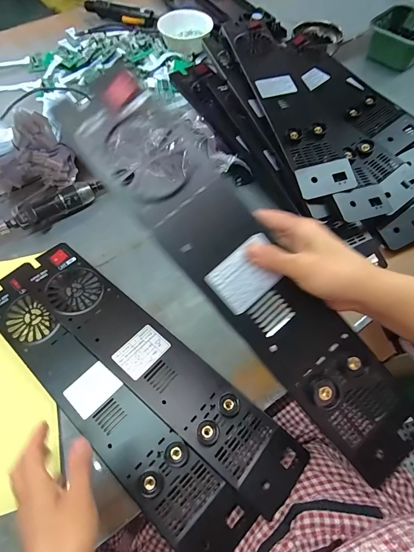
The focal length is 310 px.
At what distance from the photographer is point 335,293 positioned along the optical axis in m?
0.275

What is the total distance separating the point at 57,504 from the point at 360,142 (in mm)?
689

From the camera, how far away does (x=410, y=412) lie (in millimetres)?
315

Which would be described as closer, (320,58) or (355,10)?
(320,58)

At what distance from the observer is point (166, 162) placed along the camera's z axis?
0.309m

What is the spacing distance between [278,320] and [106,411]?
0.270m

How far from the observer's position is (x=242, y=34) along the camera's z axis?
0.715 m

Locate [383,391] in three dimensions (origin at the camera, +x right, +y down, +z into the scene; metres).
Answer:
(0.184, 0.121, 0.309)

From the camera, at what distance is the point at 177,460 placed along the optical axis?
38.0cm

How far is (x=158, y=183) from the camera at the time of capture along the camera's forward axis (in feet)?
1.010

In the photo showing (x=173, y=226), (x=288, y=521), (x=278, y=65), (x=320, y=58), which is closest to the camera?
(x=173, y=226)

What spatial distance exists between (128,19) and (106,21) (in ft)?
0.260

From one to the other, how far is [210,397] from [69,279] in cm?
28.6

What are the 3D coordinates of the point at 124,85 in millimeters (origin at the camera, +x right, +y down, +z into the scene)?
(-78, -180, 309)

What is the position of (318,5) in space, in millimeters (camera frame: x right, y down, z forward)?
(529, -1267, 1515)

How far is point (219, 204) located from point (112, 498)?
1.239 feet

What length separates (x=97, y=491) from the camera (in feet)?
1.233

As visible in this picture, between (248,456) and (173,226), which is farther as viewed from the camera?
(248,456)

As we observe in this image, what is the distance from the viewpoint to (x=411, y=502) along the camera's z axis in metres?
0.366

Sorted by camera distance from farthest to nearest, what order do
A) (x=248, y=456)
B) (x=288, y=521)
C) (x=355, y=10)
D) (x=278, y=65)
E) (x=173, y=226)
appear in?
(x=355, y=10), (x=278, y=65), (x=248, y=456), (x=288, y=521), (x=173, y=226)

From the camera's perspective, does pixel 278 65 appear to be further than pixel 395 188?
Yes

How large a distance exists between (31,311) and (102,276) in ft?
0.378

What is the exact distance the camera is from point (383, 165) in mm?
552
